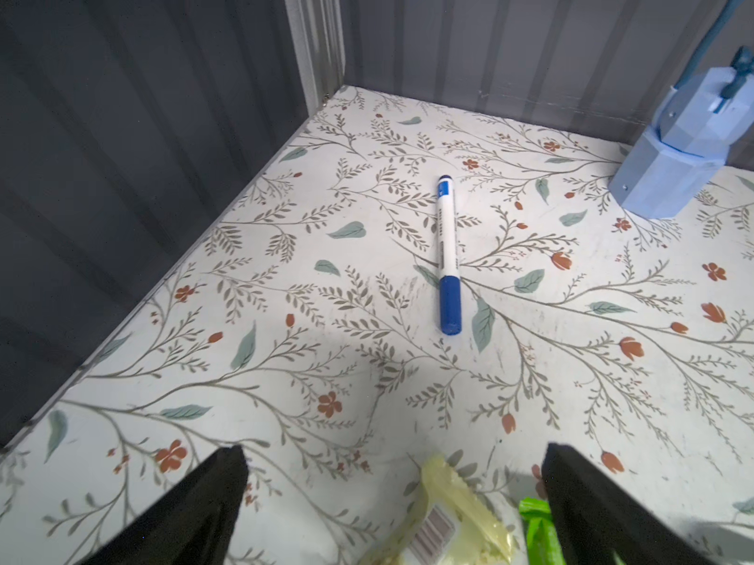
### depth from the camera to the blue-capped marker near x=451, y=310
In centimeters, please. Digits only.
21.7

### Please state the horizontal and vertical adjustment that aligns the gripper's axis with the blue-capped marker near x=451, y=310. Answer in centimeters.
4.3 to the right, then 2.6 down

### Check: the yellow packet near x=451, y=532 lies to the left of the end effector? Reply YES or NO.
NO

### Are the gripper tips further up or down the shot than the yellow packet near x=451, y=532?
up

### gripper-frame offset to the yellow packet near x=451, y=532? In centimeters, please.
2.8 to the right, then 7.3 down, then 1.8 forward

